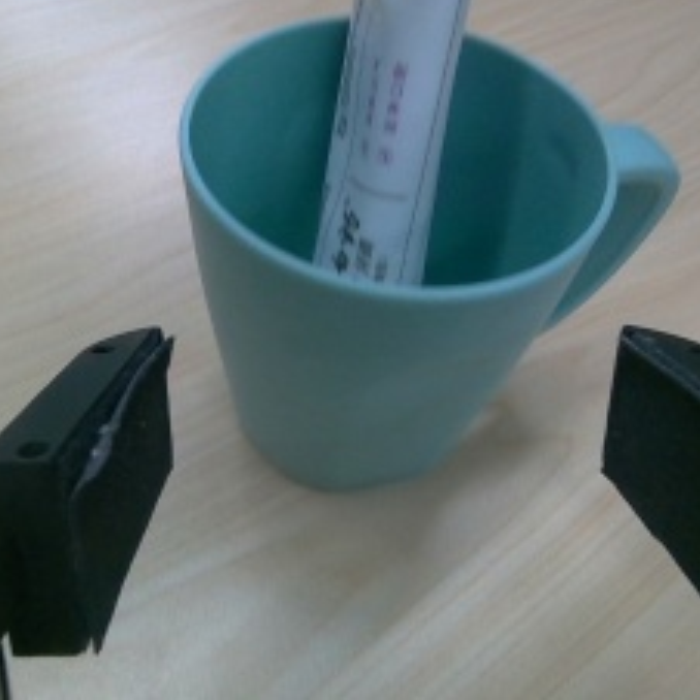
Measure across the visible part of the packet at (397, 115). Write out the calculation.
True size: about 2.2 cm
Endpoints: (338, 106), (442, 122)
Apparent size = sqrt((442 - 338)^2 + (122 - 106)^2) = 105 px
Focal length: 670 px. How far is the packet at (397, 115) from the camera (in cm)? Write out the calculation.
Distance from the camera = focal length * true size / apparent size = 670 * 2.2 / 105 = 14.0 cm
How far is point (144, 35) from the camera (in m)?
0.324
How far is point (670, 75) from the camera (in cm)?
34.2
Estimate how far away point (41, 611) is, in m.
0.071
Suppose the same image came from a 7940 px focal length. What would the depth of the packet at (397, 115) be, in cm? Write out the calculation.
Distance from the camera = focal length * true size / apparent size = 7940 * 2.2 / 105 = 166.4 cm
